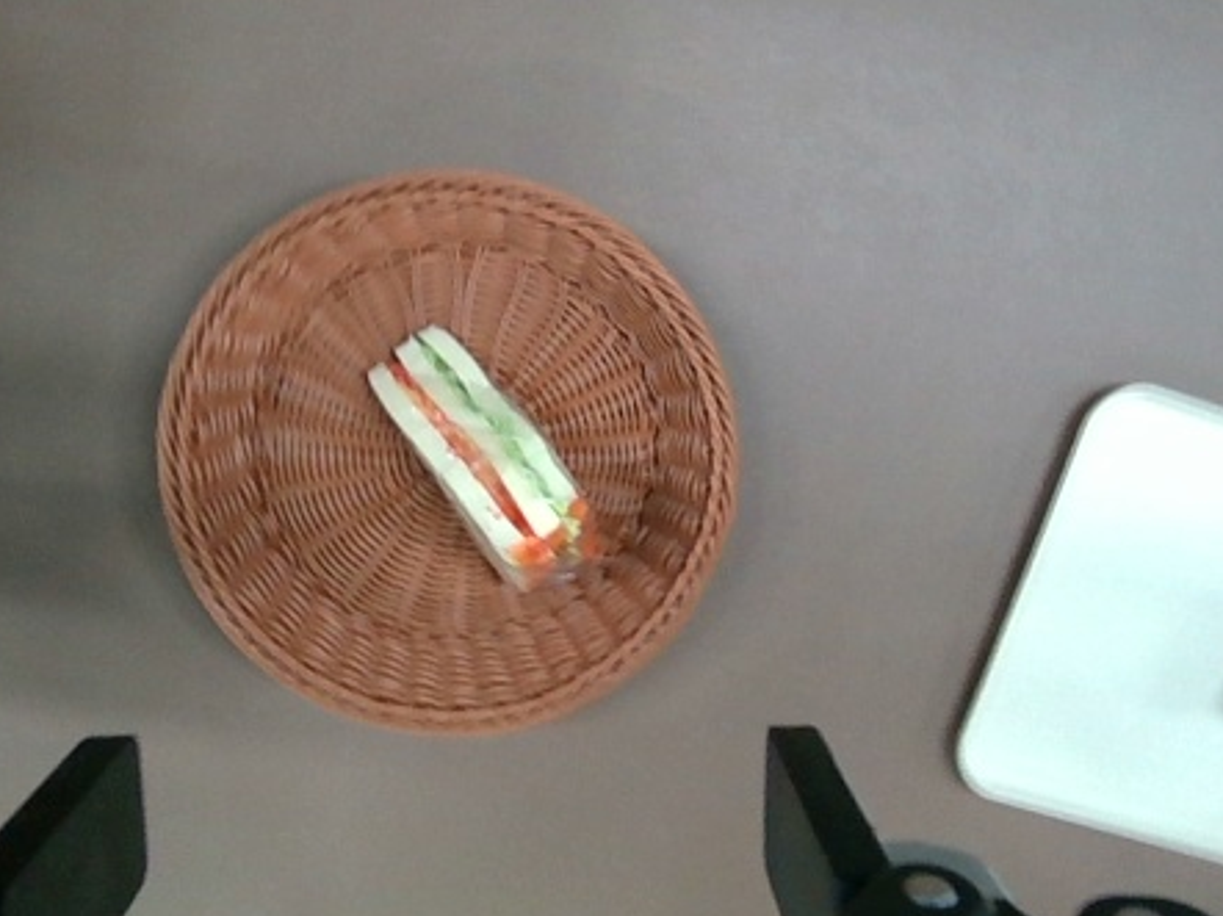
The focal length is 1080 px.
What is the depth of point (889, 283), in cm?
60.6
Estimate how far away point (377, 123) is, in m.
0.569
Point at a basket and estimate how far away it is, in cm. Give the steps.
Location: (261, 507)
Endpoints: (159, 452), (737, 452)
Size in the image = 737 − 159 = 578 px
Actual size ≈ 29.2 cm
Distance = focal length × actual size / size in the image = 1080 × 29.2 / 578 = 54.6 cm
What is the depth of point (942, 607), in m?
0.642
